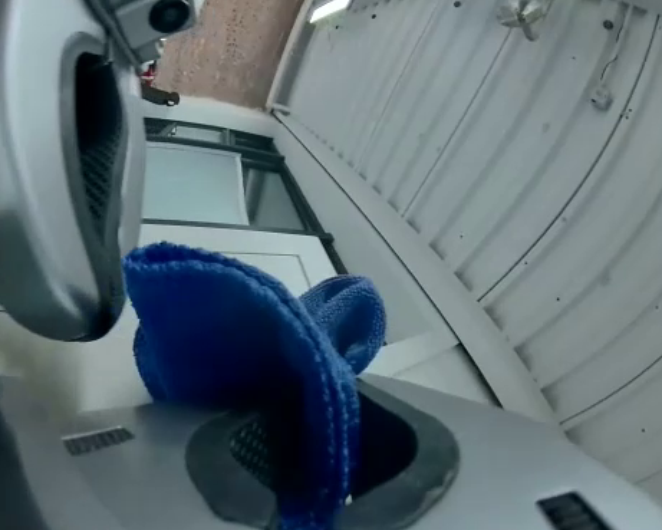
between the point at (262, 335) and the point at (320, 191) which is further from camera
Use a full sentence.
Ranking the point at (262, 335) and the point at (320, 191) by depth, the farther comes out as the point at (320, 191).
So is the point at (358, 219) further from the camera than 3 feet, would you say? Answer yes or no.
yes
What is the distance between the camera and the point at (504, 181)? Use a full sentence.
The depth of the point at (504, 181) is 2.8 feet.
